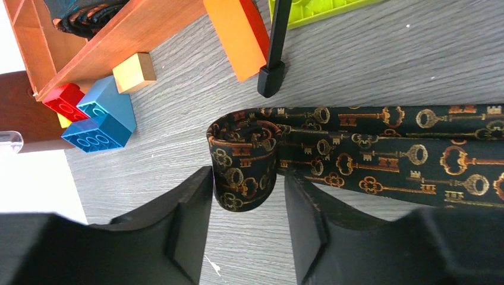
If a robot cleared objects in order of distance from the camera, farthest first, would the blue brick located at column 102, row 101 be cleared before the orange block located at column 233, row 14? Yes
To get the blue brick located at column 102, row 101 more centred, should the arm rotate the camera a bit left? Yes
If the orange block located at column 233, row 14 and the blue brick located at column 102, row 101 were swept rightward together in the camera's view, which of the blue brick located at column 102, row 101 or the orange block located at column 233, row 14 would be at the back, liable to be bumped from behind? The blue brick
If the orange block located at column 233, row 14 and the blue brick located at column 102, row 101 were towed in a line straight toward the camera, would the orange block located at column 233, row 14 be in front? Yes
